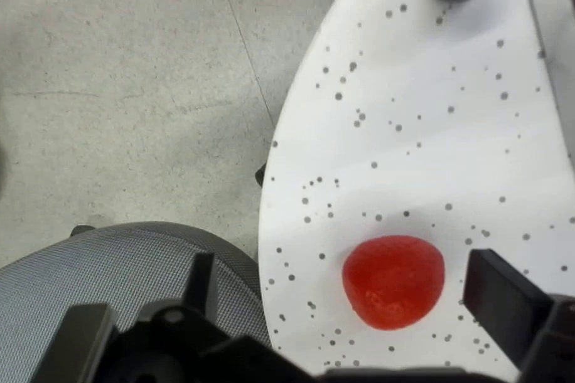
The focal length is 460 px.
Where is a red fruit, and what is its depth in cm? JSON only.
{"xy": [392, 274], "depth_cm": 20.0}
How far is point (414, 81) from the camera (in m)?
0.208
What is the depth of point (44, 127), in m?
0.831
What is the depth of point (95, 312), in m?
0.112
